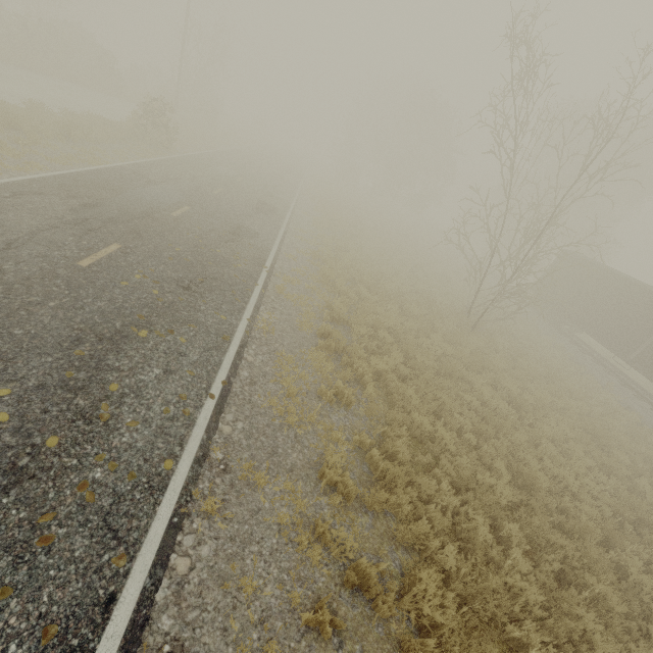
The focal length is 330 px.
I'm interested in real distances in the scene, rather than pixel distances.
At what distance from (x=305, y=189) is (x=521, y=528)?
2985cm

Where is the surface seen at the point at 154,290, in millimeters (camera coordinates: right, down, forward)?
(-3925, -827, 7453)

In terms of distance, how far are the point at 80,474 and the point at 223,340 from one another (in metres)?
3.67

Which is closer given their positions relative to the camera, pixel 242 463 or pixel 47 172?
pixel 242 463

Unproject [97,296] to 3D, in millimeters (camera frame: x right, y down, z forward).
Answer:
(-4557, -599, 6496)

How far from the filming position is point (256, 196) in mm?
19016

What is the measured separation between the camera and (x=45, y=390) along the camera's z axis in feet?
14.9

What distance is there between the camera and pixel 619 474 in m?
9.72

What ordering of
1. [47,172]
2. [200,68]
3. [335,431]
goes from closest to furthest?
[335,431]
[47,172]
[200,68]

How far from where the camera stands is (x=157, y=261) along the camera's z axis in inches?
336

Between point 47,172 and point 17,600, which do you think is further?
point 47,172

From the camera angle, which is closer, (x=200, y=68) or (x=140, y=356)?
(x=140, y=356)

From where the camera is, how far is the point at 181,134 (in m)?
25.6

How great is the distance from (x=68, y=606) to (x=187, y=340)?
4315mm

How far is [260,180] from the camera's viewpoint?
2350cm

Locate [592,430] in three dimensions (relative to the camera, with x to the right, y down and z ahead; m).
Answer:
(9.45, 3.68, 11.61)

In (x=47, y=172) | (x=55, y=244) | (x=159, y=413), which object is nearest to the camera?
(x=159, y=413)

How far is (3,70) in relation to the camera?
2036cm

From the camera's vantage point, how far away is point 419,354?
1055cm

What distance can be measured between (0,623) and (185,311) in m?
5.42

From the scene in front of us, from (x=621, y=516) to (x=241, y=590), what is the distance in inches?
391

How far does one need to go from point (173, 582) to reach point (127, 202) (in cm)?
1103

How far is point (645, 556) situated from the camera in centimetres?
734
